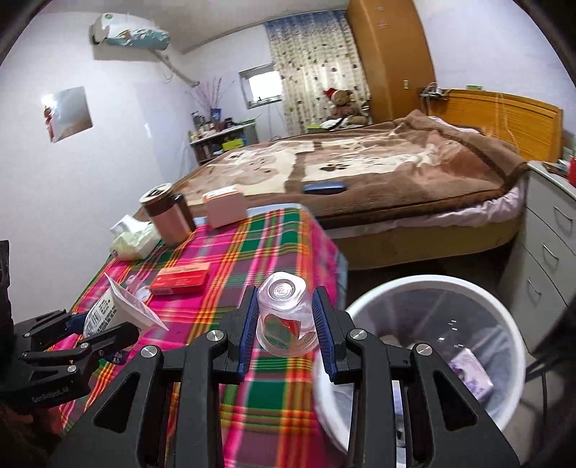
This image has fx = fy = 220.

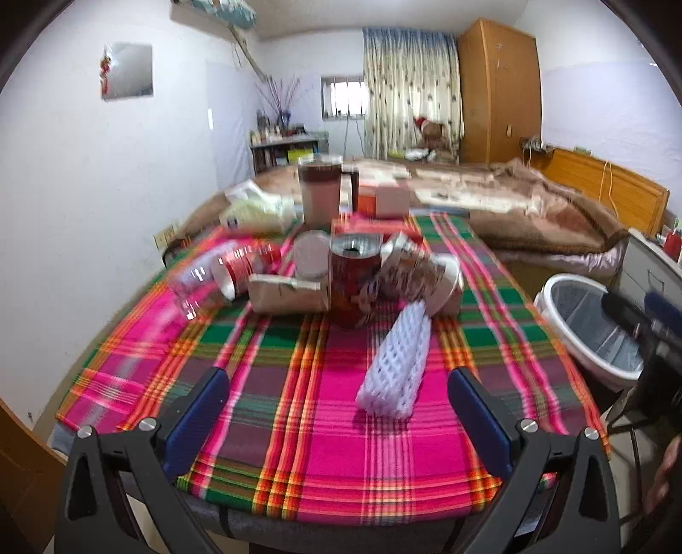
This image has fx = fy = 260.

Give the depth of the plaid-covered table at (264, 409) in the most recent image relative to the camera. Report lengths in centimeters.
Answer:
19
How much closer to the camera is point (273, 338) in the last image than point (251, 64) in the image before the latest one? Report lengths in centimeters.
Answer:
180
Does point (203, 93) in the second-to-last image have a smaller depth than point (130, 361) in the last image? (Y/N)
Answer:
N
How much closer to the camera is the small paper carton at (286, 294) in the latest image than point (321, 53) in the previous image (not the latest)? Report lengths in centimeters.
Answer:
159
